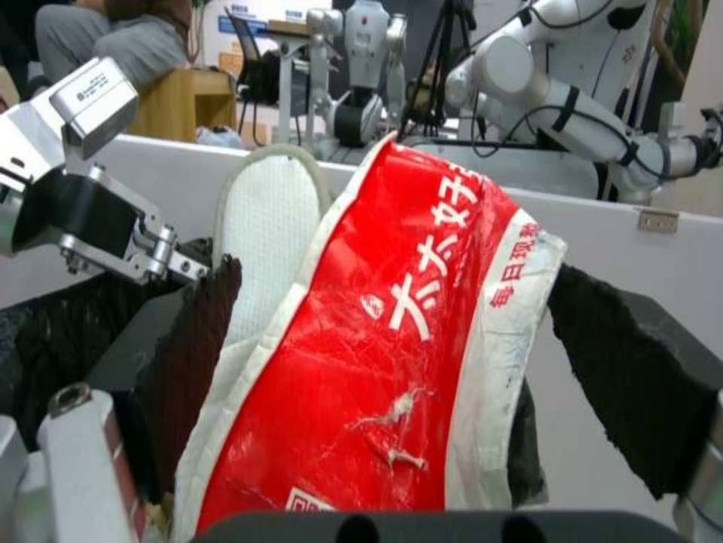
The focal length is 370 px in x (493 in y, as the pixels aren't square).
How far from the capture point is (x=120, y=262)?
20.9cm

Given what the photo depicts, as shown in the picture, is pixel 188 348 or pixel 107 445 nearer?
pixel 107 445

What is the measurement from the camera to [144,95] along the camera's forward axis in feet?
4.476

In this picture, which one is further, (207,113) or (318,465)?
(207,113)

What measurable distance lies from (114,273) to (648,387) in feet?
0.800

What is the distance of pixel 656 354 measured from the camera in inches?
3.15

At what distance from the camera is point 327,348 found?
0.457 feet

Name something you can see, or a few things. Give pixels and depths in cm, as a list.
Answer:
- red-white snack packet (376, 332): 13.9 cm

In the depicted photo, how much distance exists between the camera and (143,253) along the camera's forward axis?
8.62 inches

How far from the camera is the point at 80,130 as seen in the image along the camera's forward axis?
0.215 metres

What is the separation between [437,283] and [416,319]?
0.045 ft

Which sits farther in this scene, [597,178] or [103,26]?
[103,26]

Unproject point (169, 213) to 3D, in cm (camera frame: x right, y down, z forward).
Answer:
(-22.7, -4.8, 42.8)

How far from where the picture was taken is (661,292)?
440 mm

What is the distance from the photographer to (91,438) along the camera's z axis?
0.061m

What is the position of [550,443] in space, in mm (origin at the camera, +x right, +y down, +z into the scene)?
(258, 180, 500)

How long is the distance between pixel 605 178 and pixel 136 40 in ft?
4.833

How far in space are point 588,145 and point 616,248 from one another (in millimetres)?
426
